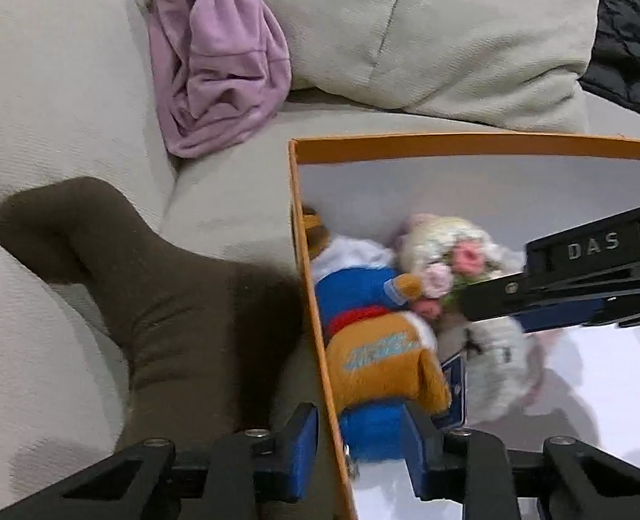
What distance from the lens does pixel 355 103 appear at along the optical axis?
0.442m

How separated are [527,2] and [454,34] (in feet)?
0.333

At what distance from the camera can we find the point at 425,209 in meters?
0.279

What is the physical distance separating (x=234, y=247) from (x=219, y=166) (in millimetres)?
106

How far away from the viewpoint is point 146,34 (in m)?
0.393

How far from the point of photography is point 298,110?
44.1 cm

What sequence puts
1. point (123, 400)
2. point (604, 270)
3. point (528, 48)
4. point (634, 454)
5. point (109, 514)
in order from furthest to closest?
point (528, 48) → point (123, 400) → point (634, 454) → point (604, 270) → point (109, 514)

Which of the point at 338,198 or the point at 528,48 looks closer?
the point at 338,198

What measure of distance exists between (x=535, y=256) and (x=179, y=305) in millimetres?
194

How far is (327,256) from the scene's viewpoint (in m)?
0.254

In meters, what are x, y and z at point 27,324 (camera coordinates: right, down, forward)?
(-0.175, 0.034, 0.233)

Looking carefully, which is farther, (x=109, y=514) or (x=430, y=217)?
(x=430, y=217)

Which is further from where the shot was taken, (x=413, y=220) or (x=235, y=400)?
(x=413, y=220)

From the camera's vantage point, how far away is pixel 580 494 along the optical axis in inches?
2.44

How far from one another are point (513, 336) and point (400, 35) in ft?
1.019

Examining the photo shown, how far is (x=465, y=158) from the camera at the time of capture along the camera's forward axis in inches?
9.93

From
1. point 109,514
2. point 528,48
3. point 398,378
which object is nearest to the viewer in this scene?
point 109,514

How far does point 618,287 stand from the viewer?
152mm

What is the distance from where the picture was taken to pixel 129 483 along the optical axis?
0.078 m

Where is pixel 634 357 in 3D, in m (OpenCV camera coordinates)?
(0.227, 0.067, 0.273)

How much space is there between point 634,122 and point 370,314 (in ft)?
1.654

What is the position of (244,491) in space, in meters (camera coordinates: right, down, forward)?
(-0.014, 0.040, 0.073)

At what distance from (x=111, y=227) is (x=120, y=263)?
2.3 cm
